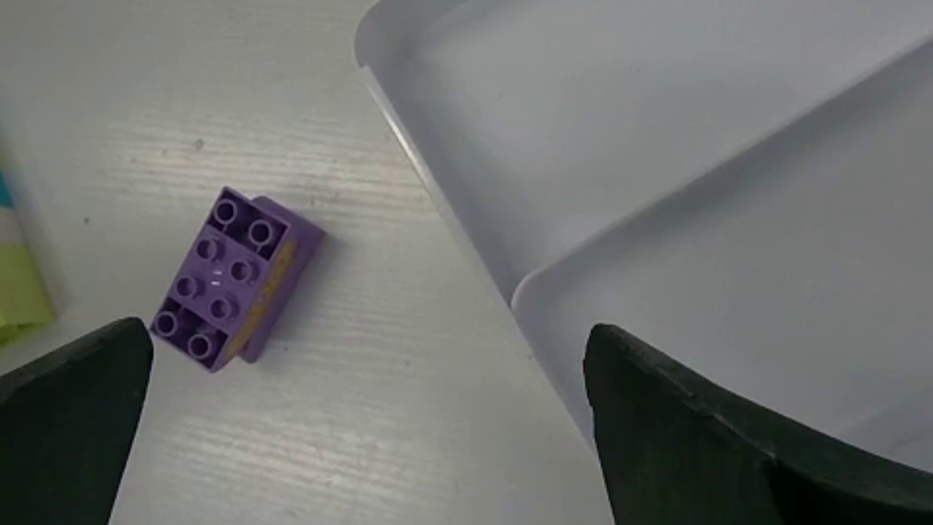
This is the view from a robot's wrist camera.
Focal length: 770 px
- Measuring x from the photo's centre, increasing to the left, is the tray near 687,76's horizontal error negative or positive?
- negative
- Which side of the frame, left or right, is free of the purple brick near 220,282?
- right
